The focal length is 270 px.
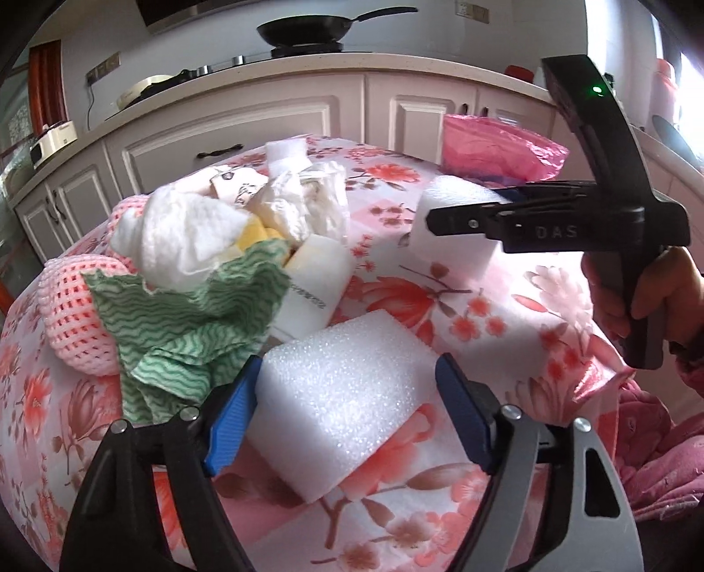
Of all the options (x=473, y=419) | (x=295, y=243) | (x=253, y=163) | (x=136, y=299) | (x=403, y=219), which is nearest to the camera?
(x=473, y=419)

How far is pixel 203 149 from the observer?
548mm

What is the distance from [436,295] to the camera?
0.192m

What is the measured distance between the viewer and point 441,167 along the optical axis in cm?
38.4

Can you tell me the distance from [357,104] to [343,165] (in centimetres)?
28.7

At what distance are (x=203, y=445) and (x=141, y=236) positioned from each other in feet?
0.264

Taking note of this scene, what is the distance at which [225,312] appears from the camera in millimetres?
130

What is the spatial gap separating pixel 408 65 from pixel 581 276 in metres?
0.551

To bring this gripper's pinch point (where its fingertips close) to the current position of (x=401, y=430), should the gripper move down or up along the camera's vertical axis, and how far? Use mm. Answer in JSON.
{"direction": "down", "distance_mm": 39}

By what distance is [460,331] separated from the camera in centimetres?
16.8

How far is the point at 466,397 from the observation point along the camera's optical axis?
3.24 inches

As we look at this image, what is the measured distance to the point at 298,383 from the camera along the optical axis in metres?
0.099

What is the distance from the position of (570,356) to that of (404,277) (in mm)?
147

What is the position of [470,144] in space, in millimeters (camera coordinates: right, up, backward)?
(184, 222, -346)

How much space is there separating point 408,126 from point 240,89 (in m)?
0.416

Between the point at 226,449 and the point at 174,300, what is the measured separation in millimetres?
69

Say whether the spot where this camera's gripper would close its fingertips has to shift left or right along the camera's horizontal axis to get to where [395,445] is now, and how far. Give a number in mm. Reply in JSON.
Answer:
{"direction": "right", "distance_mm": 23}

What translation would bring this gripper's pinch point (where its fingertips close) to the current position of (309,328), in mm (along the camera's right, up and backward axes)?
(-23, 13, -18)

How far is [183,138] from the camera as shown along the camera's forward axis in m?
0.511

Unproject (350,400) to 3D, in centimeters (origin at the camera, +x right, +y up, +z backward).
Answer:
(0.0, -4.3, -10.0)

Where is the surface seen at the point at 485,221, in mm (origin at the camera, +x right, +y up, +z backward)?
(77, 39, -138)

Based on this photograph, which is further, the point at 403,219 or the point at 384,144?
the point at 384,144

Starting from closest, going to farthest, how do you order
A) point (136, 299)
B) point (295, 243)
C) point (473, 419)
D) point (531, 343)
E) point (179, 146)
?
point (473, 419), point (136, 299), point (531, 343), point (295, 243), point (179, 146)

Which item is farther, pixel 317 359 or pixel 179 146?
pixel 179 146

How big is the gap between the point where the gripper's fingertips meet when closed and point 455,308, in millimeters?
94

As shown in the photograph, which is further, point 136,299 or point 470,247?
point 470,247

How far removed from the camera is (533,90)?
45.9cm
